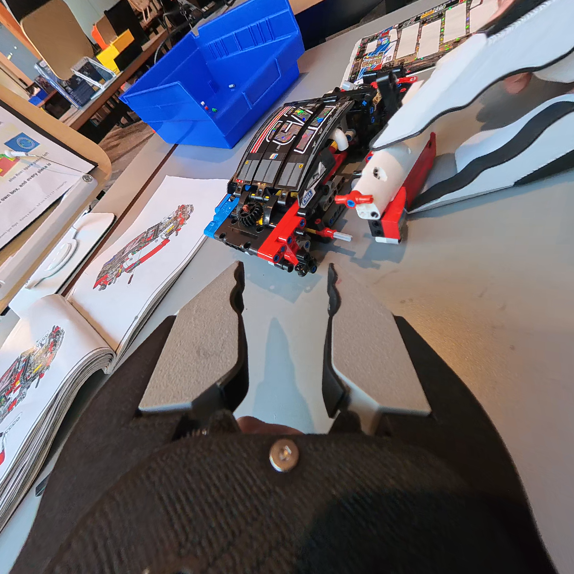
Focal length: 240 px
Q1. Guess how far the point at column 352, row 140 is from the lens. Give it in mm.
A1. 203

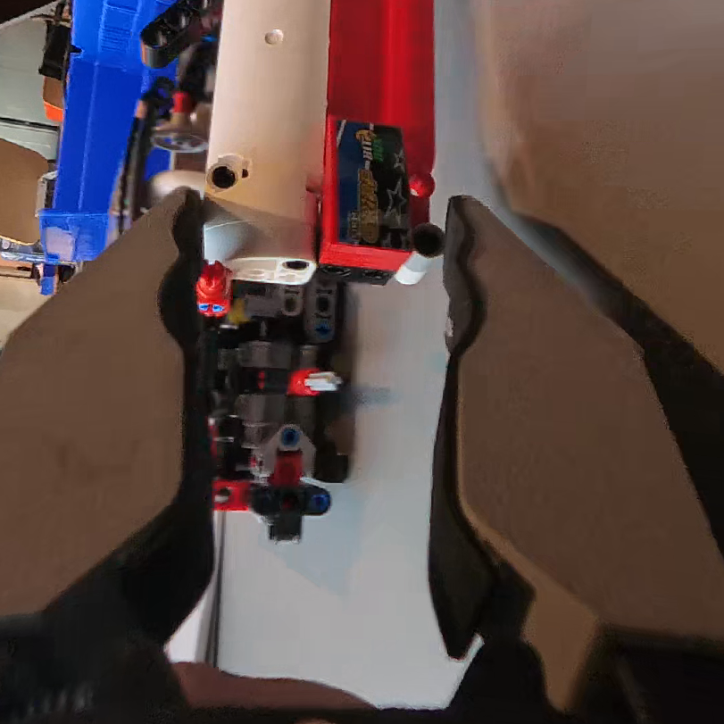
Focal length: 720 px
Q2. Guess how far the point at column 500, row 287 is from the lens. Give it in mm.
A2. 105

